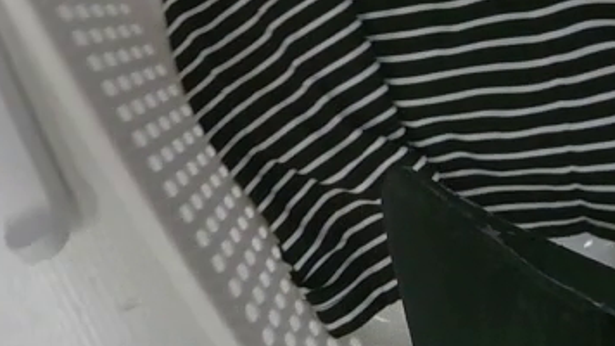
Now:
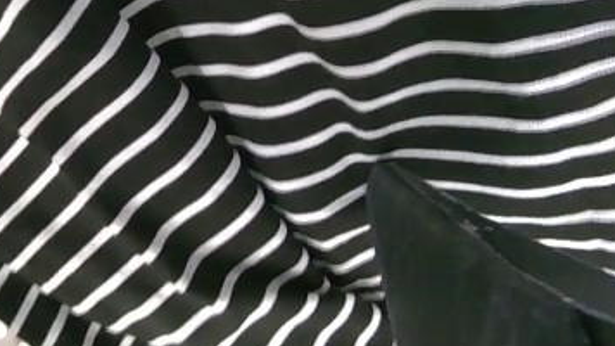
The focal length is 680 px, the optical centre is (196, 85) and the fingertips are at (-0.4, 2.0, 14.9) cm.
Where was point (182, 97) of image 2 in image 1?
[365, 45]
